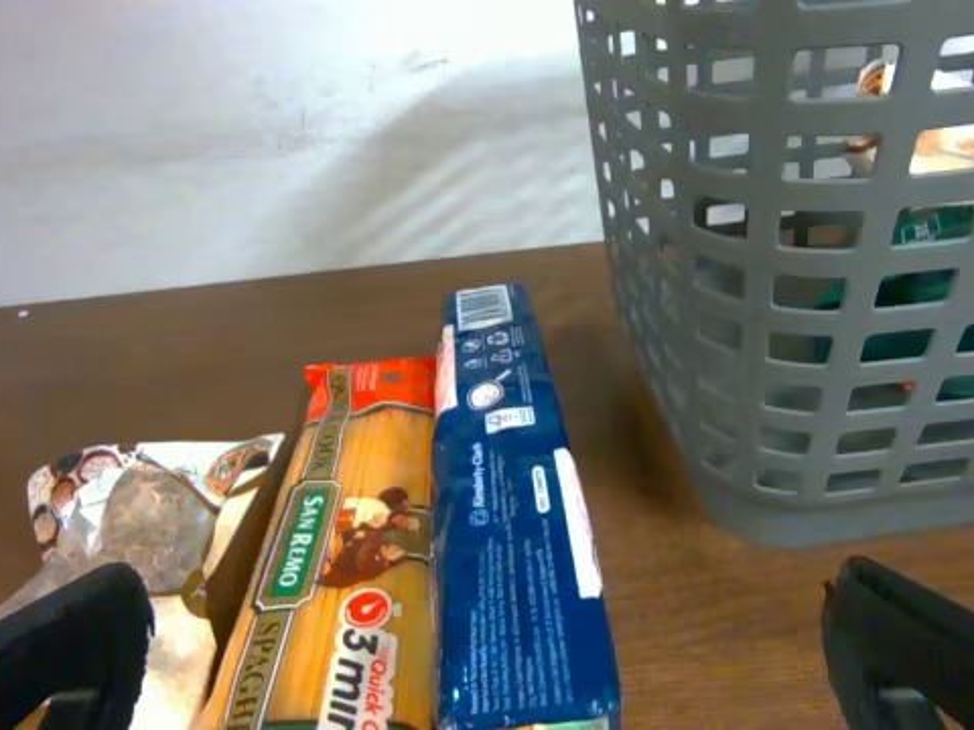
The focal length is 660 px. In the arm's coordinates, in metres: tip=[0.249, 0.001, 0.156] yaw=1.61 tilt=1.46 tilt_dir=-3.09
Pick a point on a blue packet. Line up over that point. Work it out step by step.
Blue packet: pixel (510, 507)
Spot straight below the gripper: below the picture
Error right in the picture ≈ -0.007 m
Error up in the picture ≈ 0.115 m
Picture right, in the arm's axes = (cos(yaw), sin(yaw)) = (cos(1.61), sin(1.61)) = (-0.039, 0.999)
Picture up, in the arm's axes = (-sin(yaw), cos(yaw)) = (-0.999, -0.039)
Move = error right · picture right + error up · picture up = -0.007 · (-0.039, 0.999) + 0.115 · (-0.999, -0.039) = (-0.115, -0.011) m
Target = tip + move = (0.249, 0.001) + (-0.115, -0.011) = (0.134, -0.010) m
Length of the move = √((-0.115)² + (-0.011)²) = 0.116 m
Already lined up (within 0.02 m)? 0.116 ≥ 0.02, so no
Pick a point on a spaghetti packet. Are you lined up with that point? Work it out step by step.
Spaghetti packet: pixel (333, 578)
Spot straight below the gripper: below the picture
Error right in the picture ≈ -0.087 m
Error up in the picture ≈ 0.125 m
Picture right, in the arm's axes = (cos(yaw), sin(yaw)) = (cos(1.61), sin(1.61)) = (-0.039, 0.999)
Picture up, in the arm's axes = (-sin(yaw), cos(yaw)) = (-0.999, -0.039)
Move = error right · picture right + error up · picture up = -0.087 · (-0.039, 0.999) + 0.125 · (-0.999, -0.039) = (-0.121, -0.092) m
Target = tip + move = (0.249, 0.001) + (-0.121, -0.092) = (0.128, -0.091) m
Length of the move = √((-0.121)² + (-0.092)²) = 0.152 m
Lined up (within 0.02 m)? 0.152 ≥ 0.02, so no
